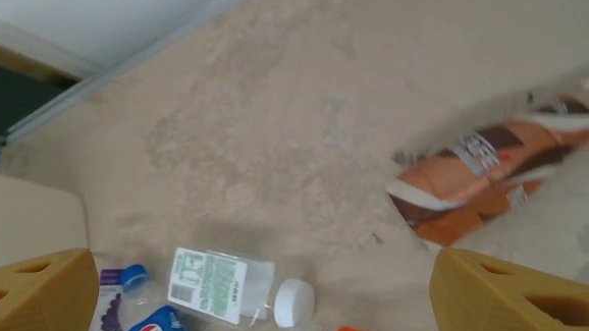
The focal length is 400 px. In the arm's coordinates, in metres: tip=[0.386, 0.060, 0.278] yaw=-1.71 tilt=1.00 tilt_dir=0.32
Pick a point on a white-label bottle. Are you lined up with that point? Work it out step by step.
White-label bottle: pixel (223, 287)
Going straight down, the gripper lands at: (466, 280)
Gap right in the picture ≈ -0.199 m
Gap up in the picture ≈ -0.007 m
Picture right, in the arm's axes = (cos(yaw), sin(yaw)) = (cos(-1.71), sin(-1.71)) = (-0.139, -0.990)
Picture up, in the arm's axes = (-sin(yaw), cos(yaw)) = (0.990, -0.139)
Move = gap right · picture right + gap up · picture up = -0.199 · (-0.139, -0.990) + (-0.007) · (0.990, -0.139) = (0.021, 0.198) m
Target = tip + move = (0.386, 0.060) + (0.021, 0.198) = (0.407, 0.258) m
Distance to move = √(0.021² + 0.198²) = 0.199 m
Lined up (within 0.02 m)? 0.199 ≥ 0.02, so no
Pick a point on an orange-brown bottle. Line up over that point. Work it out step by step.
Orange-brown bottle: pixel (487, 176)
Going straight down, the gripper lands at: (466, 280)
Gap right in the picture ≈ 0.032 m
Gap up in the picture ≈ 0.061 m
Picture right, in the arm's axes = (cos(yaw), sin(yaw)) = (cos(-1.71), sin(-1.71)) = (-0.139, -0.990)
Picture up, in the arm's axes = (-sin(yaw), cos(yaw)) = (0.990, -0.139)
Move = gap right · picture right + gap up · picture up = 0.032 · (-0.139, -0.990) + 0.061 · (0.990, -0.139) = (0.056, -0.040) m
Target = tip + move = (0.386, 0.060) + (0.056, -0.040) = (0.442, 0.020) m
Distance to move = √(0.056² + (-0.040)²) = 0.069 m
Lined up before the move (within 0.02 m)? 0.069 ≥ 0.02, so no
